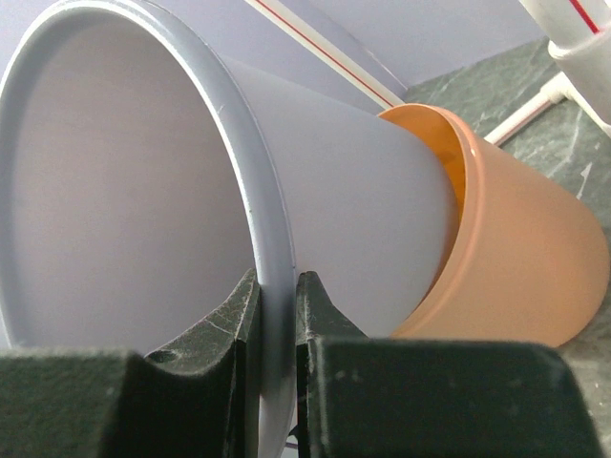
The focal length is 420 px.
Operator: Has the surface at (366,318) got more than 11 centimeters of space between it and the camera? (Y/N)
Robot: Y
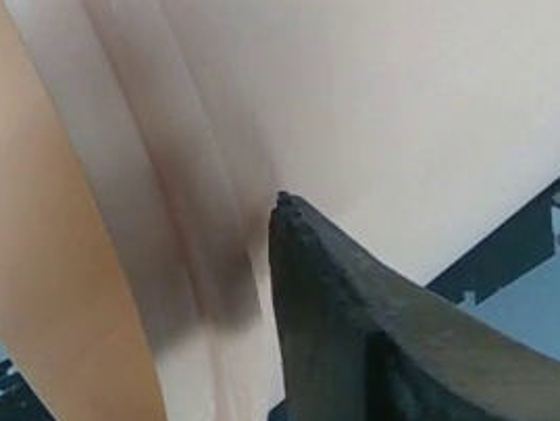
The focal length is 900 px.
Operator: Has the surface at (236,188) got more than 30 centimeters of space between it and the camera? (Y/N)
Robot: N
